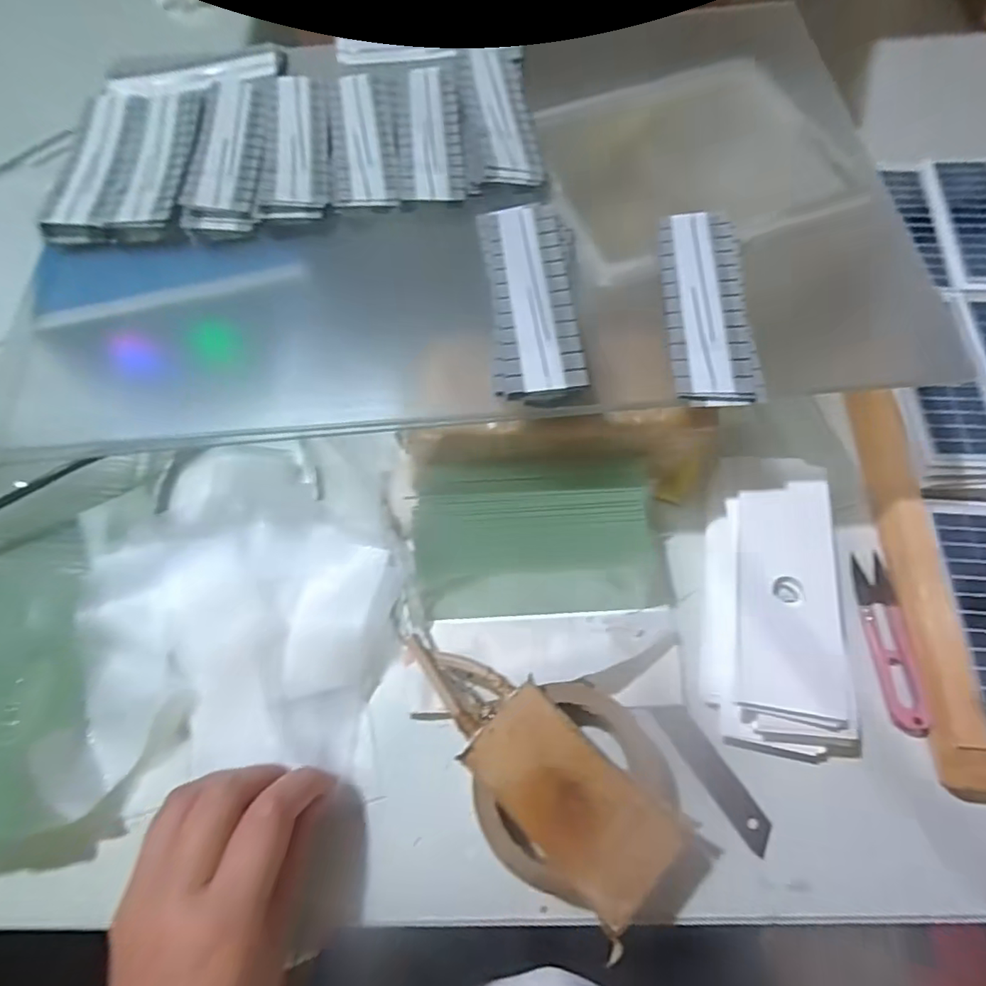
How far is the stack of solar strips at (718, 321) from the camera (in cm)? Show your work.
Edges: (689, 213), (723, 406)
Actual size ~ 10.6 cm
Size in pixels = sqrt((723 - 689)**2 + (406 - 213)**2) = 196 px
Focal length ~ 550 px
Distance from the camera = focal length * actual size / size in pixels = 550 * 10.6 / 196 = 29.7 cm
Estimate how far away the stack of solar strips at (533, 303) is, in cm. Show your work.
Edges: (518, 205), (545, 404)
Actual size ~ 10.8 cm
Size in pixels = sqrt((545 - 518)**2 + (404 - 205)**2) = 201 px
Distance from the camera = focal length * actual size / size in pixels = 550 * 10.8 / 201 = 29.6 cm
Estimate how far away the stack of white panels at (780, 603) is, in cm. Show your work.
Edges: (753, 488), (789, 757)
Actual size ~ 15.7 cm
Size in pixels = sqrt((789 - 753)**2 + (757 - 488)**2) = 271 px
Distance from the camera = focal length * actual size / size in pixels = 550 * 15.7 / 271 = 31.9 cm
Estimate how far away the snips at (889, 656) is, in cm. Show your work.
Edges: (872, 555), (921, 737)
Actual size ~ 11.2 cm
Size in pixels = sqrt((921 - 872)**2 + (737 - 555)**2) = 188 px
Distance from the camera = focal length * actual size / size in pixels = 550 * 11.2 / 188 = 32.8 cm
